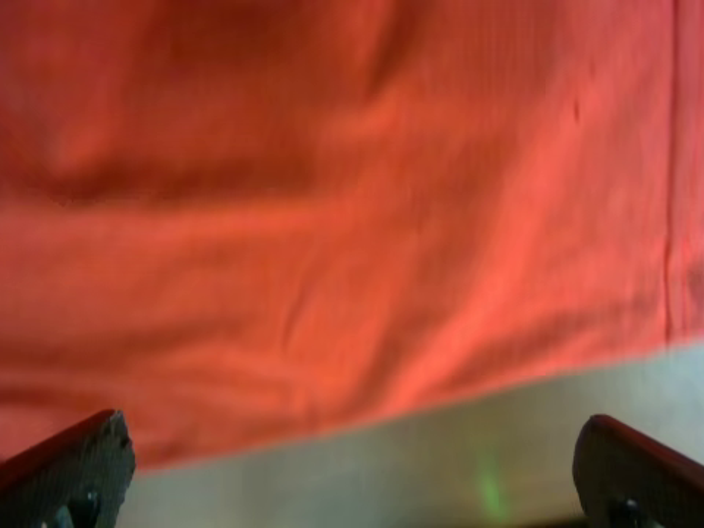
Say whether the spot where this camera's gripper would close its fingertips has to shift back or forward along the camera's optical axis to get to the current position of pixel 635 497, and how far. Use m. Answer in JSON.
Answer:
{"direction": "back", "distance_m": 0.018}

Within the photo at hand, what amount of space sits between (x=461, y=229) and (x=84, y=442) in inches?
4.80

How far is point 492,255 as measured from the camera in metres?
0.167

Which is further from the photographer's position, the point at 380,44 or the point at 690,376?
the point at 690,376

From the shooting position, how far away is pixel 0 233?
16.5cm

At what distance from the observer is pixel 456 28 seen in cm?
11.9

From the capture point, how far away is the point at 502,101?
5.17 inches

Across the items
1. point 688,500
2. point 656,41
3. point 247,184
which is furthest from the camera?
point 247,184

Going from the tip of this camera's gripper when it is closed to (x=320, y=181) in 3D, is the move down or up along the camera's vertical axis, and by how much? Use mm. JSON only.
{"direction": "up", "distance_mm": 60}

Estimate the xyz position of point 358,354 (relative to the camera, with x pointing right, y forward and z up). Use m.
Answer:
(0.003, 0.202, -0.038)

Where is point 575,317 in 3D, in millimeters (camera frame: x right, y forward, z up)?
(88, 187, -21)

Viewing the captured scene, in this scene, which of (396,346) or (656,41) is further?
(396,346)

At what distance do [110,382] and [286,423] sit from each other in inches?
3.32

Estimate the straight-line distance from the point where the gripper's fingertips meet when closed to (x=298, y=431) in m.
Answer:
0.159

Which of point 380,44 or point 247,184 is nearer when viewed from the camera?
point 380,44

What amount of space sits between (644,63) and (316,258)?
0.370 feet

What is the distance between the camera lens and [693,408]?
0.742 ft

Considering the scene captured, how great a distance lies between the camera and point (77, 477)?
3.00 inches

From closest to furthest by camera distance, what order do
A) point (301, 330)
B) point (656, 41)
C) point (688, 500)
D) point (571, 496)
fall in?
point (688, 500) < point (656, 41) < point (301, 330) < point (571, 496)

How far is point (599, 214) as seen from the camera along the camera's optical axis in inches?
6.10

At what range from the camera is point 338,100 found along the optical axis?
5.19 inches

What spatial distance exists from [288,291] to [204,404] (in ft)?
0.289

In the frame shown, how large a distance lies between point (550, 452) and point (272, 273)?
18.6 centimetres

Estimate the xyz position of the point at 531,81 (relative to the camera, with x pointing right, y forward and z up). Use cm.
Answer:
(4.9, 12.8, 4.9)

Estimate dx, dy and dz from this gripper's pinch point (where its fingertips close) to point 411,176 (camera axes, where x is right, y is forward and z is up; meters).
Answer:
(0.018, 0.052, 0.061)

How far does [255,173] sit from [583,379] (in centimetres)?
16.8

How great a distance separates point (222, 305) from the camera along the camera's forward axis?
18.5 centimetres
